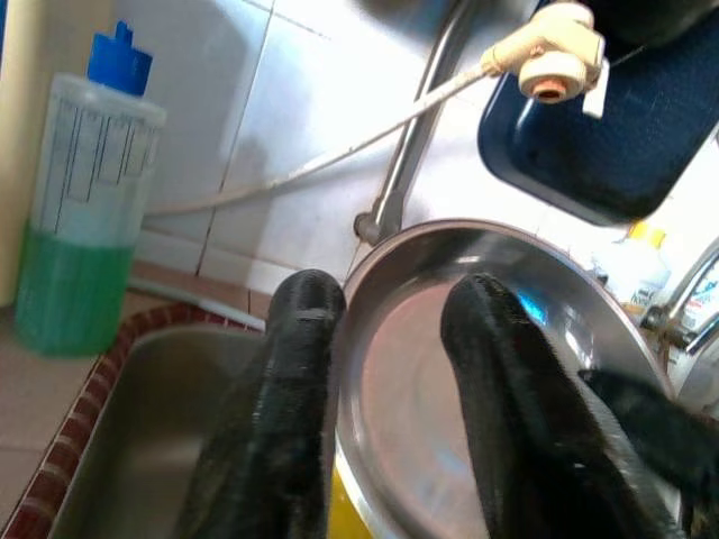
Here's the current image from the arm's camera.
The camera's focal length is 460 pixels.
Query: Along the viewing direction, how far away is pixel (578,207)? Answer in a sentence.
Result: Its depth is about 550 mm.
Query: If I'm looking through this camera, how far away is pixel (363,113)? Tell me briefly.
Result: 459 mm, roughly.
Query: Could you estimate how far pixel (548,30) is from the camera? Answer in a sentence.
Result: Its depth is about 276 mm.
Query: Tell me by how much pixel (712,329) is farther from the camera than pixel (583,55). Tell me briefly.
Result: Around 317 mm, I think.
